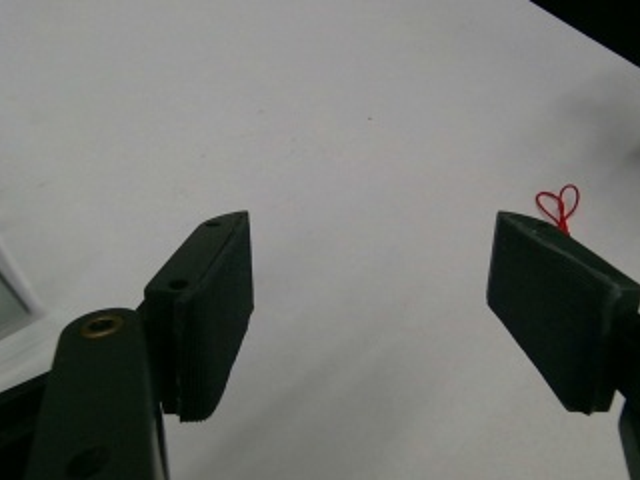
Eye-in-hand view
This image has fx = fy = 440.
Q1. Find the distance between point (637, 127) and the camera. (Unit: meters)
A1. around 0.306 meters

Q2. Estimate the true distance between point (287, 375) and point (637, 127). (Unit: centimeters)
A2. around 31.5 centimeters

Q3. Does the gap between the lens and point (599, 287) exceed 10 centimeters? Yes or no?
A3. no

